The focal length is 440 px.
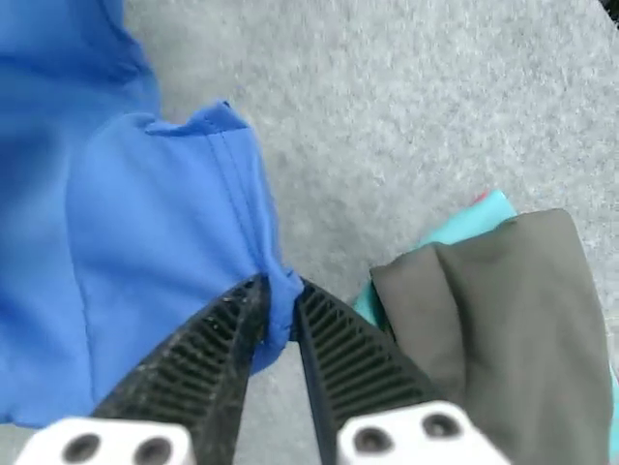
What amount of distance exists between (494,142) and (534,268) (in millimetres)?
107

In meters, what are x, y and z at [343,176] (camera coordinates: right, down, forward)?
(0.023, -0.030, 0.261)

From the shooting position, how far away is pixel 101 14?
0.196 meters

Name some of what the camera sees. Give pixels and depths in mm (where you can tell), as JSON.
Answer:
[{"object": "blue shirt", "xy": [163, 222]}, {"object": "olive shirt", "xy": [503, 320], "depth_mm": 206}]

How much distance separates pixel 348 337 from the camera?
105mm

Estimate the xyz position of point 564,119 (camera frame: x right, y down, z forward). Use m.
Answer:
(0.179, -0.074, 0.303)

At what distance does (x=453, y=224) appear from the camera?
25.2 centimetres

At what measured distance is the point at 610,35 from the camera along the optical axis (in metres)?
0.313

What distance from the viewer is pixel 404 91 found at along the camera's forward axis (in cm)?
27.2

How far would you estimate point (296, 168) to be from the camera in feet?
0.831

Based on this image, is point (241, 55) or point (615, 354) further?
point (615, 354)

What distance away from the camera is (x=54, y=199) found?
0.649ft

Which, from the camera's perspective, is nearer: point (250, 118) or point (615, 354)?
point (250, 118)

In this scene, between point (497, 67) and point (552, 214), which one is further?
point (497, 67)

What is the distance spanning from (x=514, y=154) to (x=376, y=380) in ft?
0.820

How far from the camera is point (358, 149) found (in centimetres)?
26.4

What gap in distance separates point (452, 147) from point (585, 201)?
0.112 m

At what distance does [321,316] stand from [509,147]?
0.759ft
